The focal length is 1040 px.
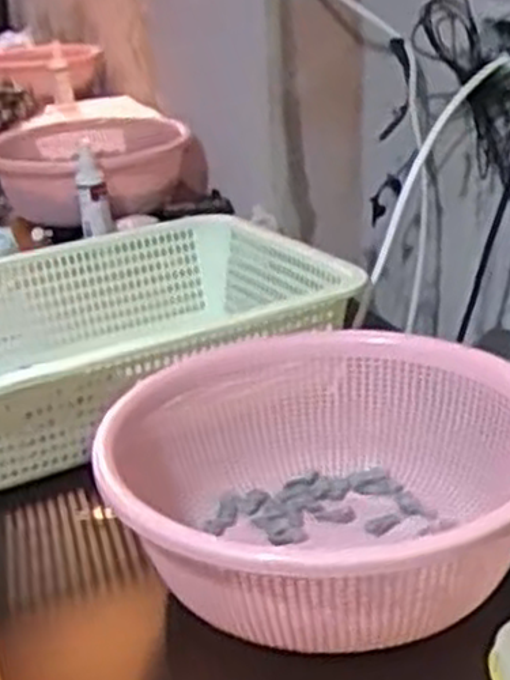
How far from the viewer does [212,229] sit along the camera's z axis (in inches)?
43.00

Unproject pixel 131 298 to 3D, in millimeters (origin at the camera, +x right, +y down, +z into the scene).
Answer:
(-125, -41, 1063)

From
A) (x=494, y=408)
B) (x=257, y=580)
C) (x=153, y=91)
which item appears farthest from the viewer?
(x=153, y=91)

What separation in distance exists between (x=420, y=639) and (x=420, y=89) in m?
0.664

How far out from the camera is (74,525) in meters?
0.758

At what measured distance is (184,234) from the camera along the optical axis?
3.548ft

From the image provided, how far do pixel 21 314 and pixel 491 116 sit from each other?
51.8 centimetres

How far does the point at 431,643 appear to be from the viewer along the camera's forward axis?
23.89 inches

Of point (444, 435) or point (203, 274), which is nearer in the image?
point (444, 435)

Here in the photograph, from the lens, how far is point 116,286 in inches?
41.33

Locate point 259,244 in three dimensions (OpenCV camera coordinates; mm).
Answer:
(4, -95, 1060)

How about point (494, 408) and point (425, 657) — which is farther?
point (494, 408)

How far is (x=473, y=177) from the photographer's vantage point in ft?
3.870

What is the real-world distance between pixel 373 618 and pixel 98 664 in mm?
168

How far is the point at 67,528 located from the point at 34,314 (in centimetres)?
32.2

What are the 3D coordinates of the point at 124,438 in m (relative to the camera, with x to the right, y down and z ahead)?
(-0.105, 0.080, 0.839)

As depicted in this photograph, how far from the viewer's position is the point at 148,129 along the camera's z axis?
155.2 centimetres

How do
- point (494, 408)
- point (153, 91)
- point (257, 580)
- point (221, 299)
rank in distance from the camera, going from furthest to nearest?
point (153, 91), point (221, 299), point (494, 408), point (257, 580)

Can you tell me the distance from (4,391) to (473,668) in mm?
365

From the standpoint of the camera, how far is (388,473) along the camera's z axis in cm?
80.1

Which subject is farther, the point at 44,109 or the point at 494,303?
the point at 44,109

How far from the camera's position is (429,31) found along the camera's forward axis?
3.351ft

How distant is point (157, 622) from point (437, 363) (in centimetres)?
28.4
